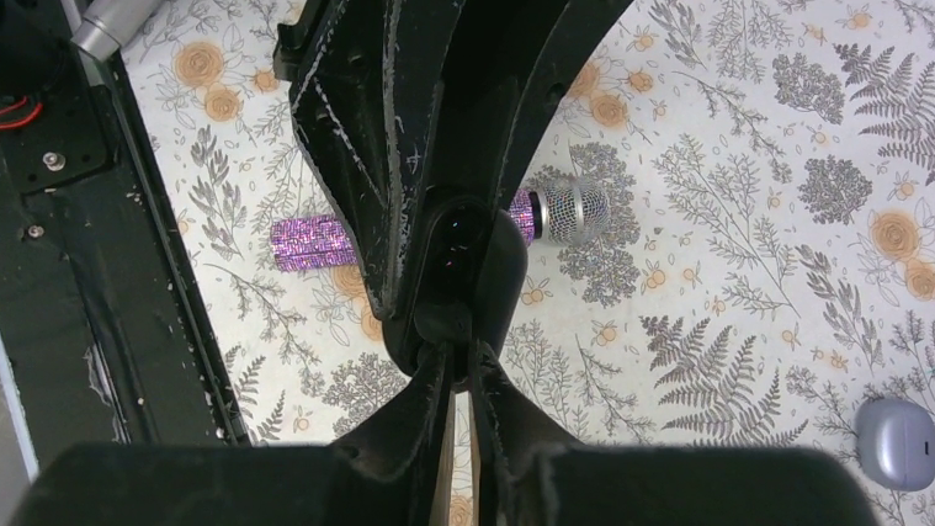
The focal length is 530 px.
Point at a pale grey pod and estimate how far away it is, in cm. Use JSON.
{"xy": [899, 444], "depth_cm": 36.9}
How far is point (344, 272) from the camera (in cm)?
39.9
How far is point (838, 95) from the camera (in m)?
0.45
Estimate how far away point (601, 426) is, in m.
0.39
